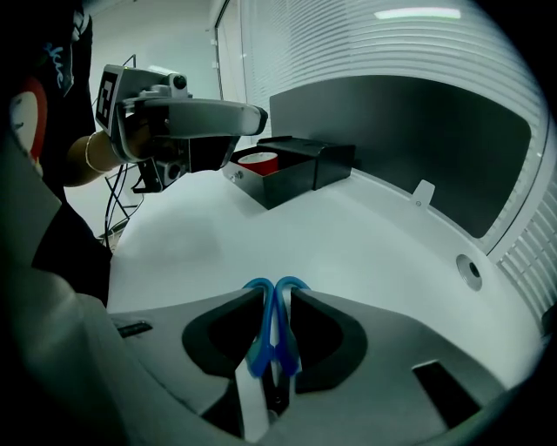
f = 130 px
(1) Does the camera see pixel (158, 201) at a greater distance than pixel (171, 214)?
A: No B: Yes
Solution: B
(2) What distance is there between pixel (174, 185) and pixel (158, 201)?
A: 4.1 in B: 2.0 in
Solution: A
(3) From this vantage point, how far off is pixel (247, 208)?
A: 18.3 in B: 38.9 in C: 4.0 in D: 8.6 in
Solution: D
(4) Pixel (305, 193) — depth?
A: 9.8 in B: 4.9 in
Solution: A
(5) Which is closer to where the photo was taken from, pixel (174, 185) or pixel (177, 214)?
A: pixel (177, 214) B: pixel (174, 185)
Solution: A
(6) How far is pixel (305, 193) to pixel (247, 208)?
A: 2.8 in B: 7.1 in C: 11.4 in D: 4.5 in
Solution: D
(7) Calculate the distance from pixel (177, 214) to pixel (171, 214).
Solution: 0.7 in
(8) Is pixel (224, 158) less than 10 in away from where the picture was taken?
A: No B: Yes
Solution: B
